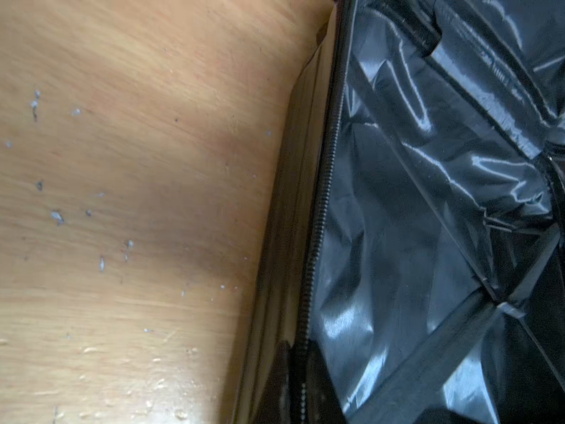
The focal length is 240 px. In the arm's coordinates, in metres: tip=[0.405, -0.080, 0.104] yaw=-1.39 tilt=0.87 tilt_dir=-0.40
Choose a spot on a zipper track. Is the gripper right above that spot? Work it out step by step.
Zipper track: at (324, 192)
Spot straight below the gripper: (218, 315)
Error right in the image ≈ 0.005 m
Error up in the image ≈ 0.056 m
Image right, in the arm's axes = (cos(yaw), sin(yaw)) = (cos(-1.39), sin(-1.39)) = (0.180, -0.984)
Image up, in the arm's axes = (-sin(yaw), cos(yaw)) = (0.984, 0.180)
Move = error right · image right + error up · image up = 0.005 · (0.180, -0.984) + 0.056 · (0.984, 0.180) = (0.056, 0.005) m
Goal = tip + move = (0.405, -0.080) + (0.056, 0.005) = (0.461, -0.075) m
Distance to move = √(0.056² + 0.005²) = 0.056 m
Lined up (within 0.02 m)? 0.056 ≥ 0.02, so no
